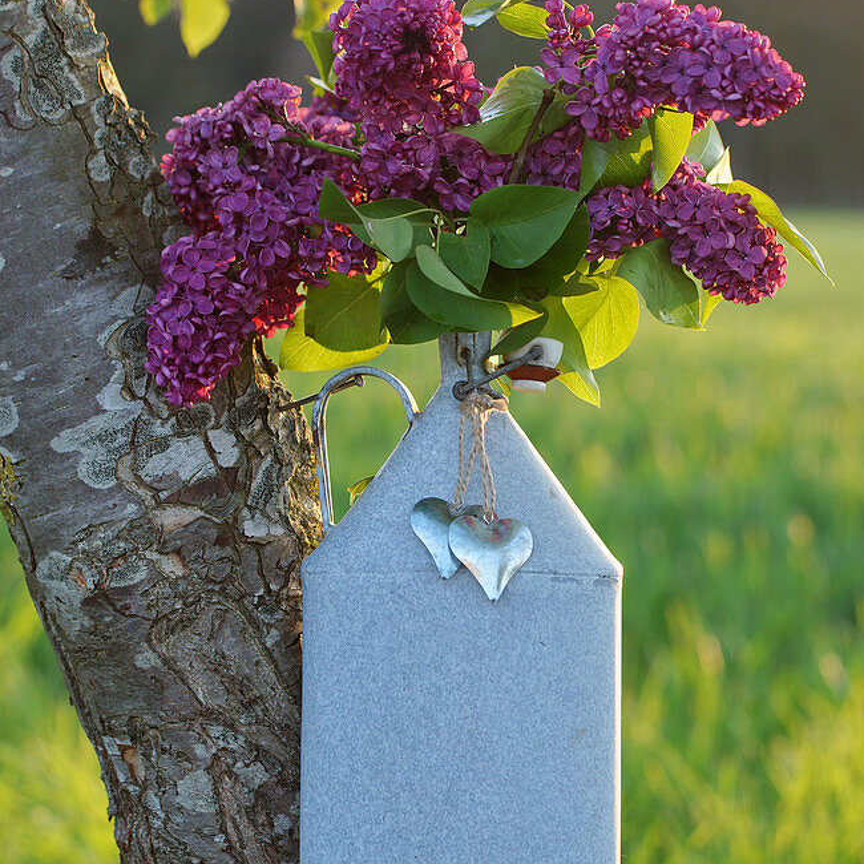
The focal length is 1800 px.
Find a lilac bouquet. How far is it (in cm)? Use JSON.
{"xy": [475, 189], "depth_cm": 98.6}
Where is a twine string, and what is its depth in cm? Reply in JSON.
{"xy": [479, 449], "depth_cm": 101.0}
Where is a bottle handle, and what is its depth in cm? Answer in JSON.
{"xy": [321, 424], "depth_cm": 106.2}
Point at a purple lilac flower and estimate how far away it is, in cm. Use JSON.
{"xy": [663, 65], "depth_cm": 91.9}
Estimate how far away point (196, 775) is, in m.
1.044
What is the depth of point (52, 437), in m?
1.012
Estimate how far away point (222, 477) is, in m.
1.046
